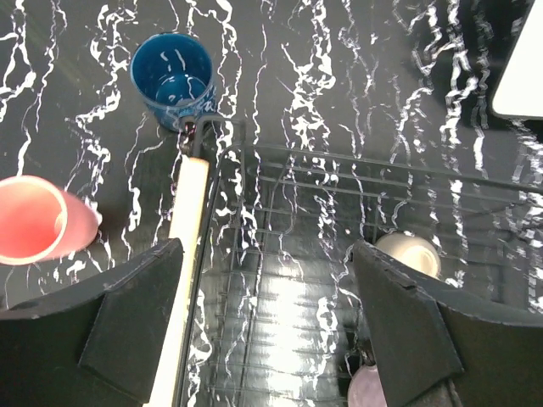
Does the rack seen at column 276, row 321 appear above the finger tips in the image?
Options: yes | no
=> no
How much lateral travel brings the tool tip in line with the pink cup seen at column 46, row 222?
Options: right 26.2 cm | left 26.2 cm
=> left 26.2 cm
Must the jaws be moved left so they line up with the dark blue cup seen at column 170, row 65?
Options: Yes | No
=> Yes
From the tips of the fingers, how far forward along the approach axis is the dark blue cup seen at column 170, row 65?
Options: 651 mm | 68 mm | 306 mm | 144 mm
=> 306 mm
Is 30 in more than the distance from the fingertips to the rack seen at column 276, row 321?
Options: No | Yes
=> Yes
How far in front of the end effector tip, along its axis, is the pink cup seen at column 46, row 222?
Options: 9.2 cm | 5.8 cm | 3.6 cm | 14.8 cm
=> 14.8 cm
